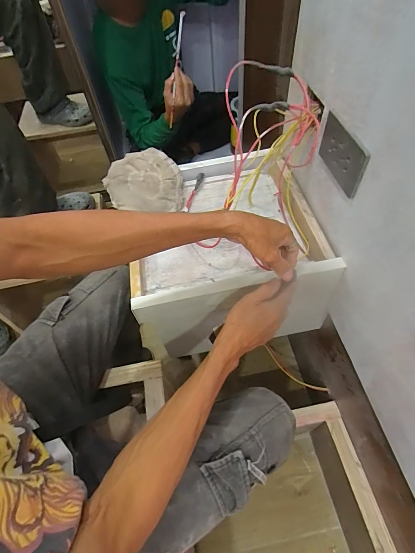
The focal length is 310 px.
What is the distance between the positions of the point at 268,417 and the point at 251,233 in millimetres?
270

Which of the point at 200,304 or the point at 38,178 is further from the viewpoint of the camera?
the point at 38,178

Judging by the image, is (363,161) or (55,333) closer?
(363,161)

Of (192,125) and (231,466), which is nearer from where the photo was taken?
(231,466)

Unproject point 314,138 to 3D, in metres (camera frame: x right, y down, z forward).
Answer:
(0.187, -0.241, 0.539)

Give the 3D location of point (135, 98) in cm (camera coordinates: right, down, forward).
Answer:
(-26.4, -65.2, 112.5)

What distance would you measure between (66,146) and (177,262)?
4.973 ft

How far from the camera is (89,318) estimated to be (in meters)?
0.570

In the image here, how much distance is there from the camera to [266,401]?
1.547 feet

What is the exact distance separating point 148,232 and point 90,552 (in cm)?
31.0

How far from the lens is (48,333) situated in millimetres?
529

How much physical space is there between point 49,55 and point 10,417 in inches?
47.71

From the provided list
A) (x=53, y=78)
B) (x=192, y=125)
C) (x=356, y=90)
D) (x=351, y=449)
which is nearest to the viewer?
(x=356, y=90)

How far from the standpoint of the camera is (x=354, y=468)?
0.643 metres

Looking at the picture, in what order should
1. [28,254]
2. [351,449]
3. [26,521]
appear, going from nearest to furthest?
[26,521] → [28,254] → [351,449]

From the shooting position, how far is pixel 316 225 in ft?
1.918

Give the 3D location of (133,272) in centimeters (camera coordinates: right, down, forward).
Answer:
(-12.9, -0.7, 53.7)

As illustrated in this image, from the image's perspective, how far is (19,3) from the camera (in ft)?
3.055

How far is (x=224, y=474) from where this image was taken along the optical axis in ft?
1.318

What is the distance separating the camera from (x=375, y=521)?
591 mm

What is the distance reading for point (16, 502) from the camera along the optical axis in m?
0.244

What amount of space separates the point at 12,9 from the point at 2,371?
1115mm

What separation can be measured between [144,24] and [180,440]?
1338 mm
